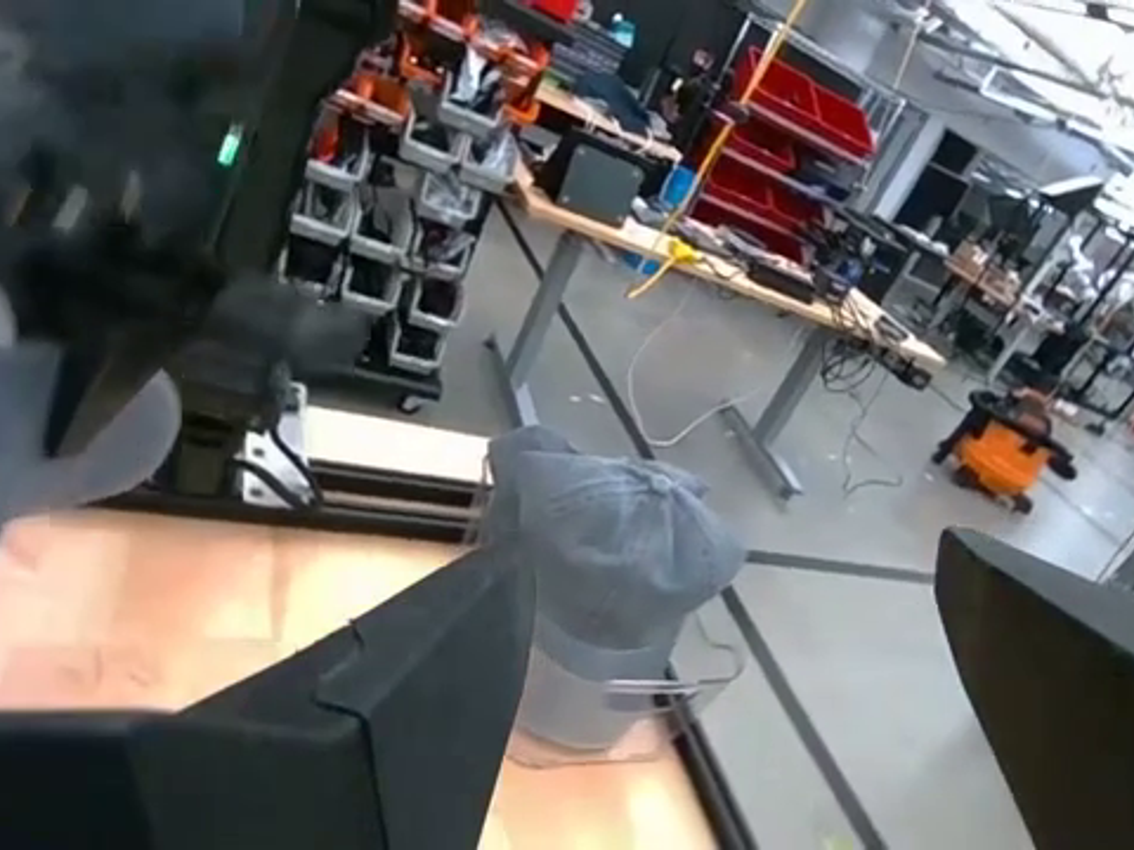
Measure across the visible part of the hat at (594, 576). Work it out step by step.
Physical span: about 21.2 cm
Edge pixels: (545, 737), (630, 462)
Span in the image = sqrt((630 - 545)^2 + (737 - 462)^2) = 288 px
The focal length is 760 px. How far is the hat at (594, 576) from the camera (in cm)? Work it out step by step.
Distance from the camera = focal length * physical span / span in the image = 760 * 21.2 / 288 = 55.9 cm
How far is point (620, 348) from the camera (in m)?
3.693
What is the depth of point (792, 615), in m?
2.478
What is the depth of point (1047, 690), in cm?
7.9
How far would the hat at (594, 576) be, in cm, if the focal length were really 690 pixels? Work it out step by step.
Distance from the camera = focal length * physical span / span in the image = 690 * 21.2 / 288 = 50.8 cm
